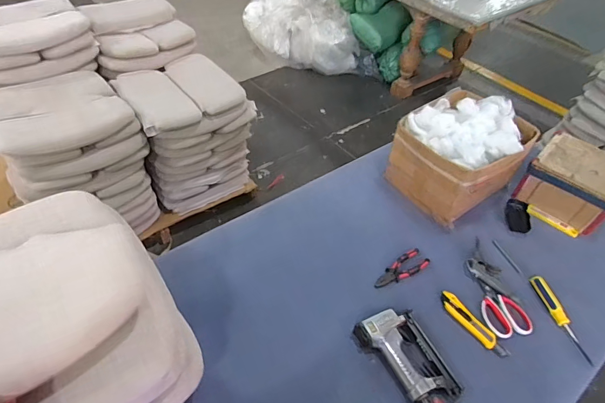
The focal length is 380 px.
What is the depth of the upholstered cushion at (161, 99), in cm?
158.5
